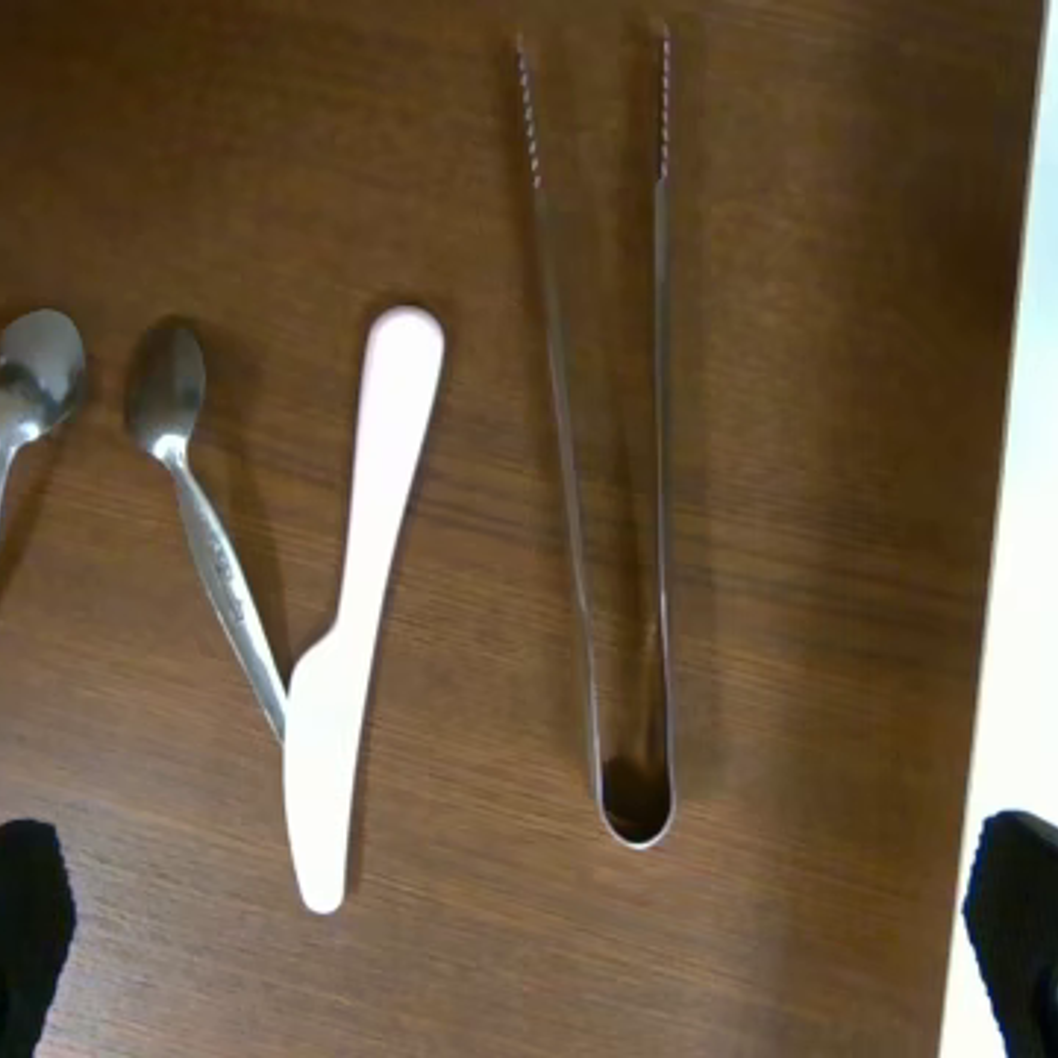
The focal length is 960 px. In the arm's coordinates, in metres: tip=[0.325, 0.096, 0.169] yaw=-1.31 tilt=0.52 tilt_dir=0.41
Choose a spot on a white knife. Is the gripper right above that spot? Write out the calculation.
White knife: pixel (330, 677)
Spot straight below the gripper: (575, 685)
Offset right in the picture: about -0.070 m
Offset up in the picture: about 0.001 m
Picture right, in the arm's axes = (cos(yaw), sin(yaw)) = (cos(-1.31), sin(-1.31)) = (0.258, -0.966)
Picture up, in the arm's axes = (-sin(yaw), cos(yaw)) = (0.966, 0.258)
Move = offset right * picture right + offset up * picture up = -0.070 * (0.258, -0.966) + 0.001 * (0.966, 0.258) = (-0.017, 0.068) m
Goal = tip + move = (0.325, 0.096) + (-0.017, 0.068) = (0.308, 0.164) m
Length of the move = sqrt((-0.017)^2 + 0.068^2) = 0.070 m
Lined up (within 0.02 m)? 0.070 >= 0.02, so no
